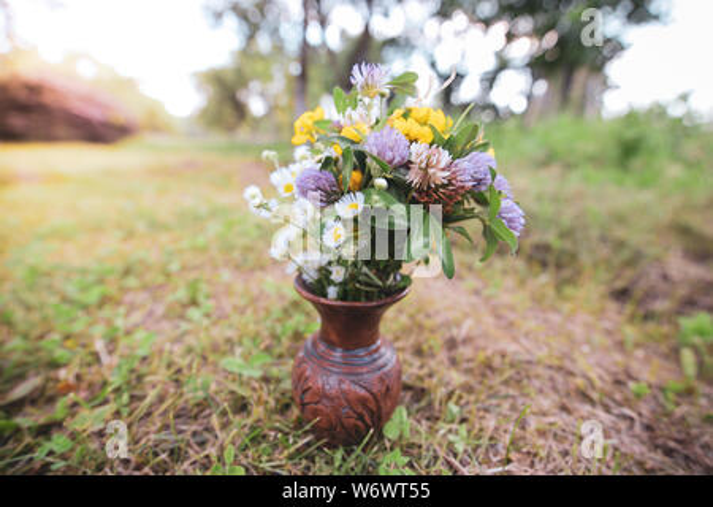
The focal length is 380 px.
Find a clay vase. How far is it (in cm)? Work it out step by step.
Location: (346, 369)
Edge pixels: (344, 444), (347, 303)
Size in pixels = sqrt((347 - 344)^2 + (444 - 303)^2) = 141 px
Actual size: about 9.1 cm
Distance = focal length * actual size / size in pixels = 380 * 9.1 / 141 = 24.5 cm
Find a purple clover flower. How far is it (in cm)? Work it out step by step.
Location: (388, 146)
Edge pixels: (369, 135), (407, 157)
Size in pixels = sqrt((407 - 369)^2 + (157 - 135)^2) = 44 px
Actual size: about 2.2 cm
Distance = focal length * actual size / size in pixels = 380 * 2.2 / 44 = 19.0 cm
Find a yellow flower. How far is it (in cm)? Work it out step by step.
Location: (420, 122)
Edge pixels: (388, 122), (452, 124)
Size in pixels = sqrt((452 - 388)^2 + (124 - 122)^2) = 64 px
Actual size: about 3.4 cm
Distance = focal length * actual size / size in pixels = 380 * 3.4 / 64 = 20.2 cm
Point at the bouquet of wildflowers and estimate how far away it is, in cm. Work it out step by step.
Location: (384, 190)
Edge pixels: (257, 213), (495, 165)
Size in pixels = sqrt((495 - 257)^2 + (213 - 165)^2) = 243 px
Actual size: about 13.3 cm
Distance = focal length * actual size / size in pixels = 380 * 13.3 / 243 = 20.8 cm
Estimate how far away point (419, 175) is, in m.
0.194
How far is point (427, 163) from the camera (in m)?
0.192
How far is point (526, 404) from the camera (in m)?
0.317
